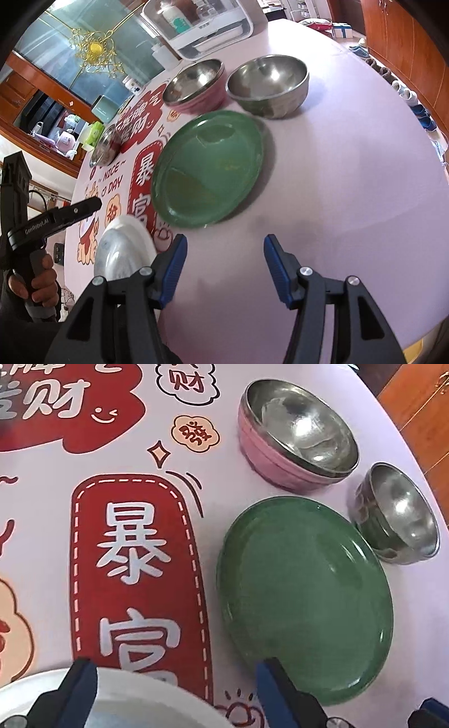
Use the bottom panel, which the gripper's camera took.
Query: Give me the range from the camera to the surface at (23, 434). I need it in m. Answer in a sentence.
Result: Seen from the camera, the surface at (23, 434) lies at a depth of 0.240m.
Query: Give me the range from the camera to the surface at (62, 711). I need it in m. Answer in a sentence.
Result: Seen from the camera, the surface at (62, 711) lies at a depth of 0.072m.
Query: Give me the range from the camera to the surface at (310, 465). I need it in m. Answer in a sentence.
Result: Seen from the camera, the surface at (310, 465) lies at a depth of 0.240m.
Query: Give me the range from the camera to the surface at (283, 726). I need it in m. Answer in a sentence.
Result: Seen from the camera, the surface at (283, 726) lies at a depth of 0.086m.
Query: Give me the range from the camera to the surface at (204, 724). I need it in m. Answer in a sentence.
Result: Seen from the camera, the surface at (204, 724) lies at a depth of 0.168m.
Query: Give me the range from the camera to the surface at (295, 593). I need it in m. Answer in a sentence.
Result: Seen from the camera, the surface at (295, 593) lies at a depth of 0.248m.
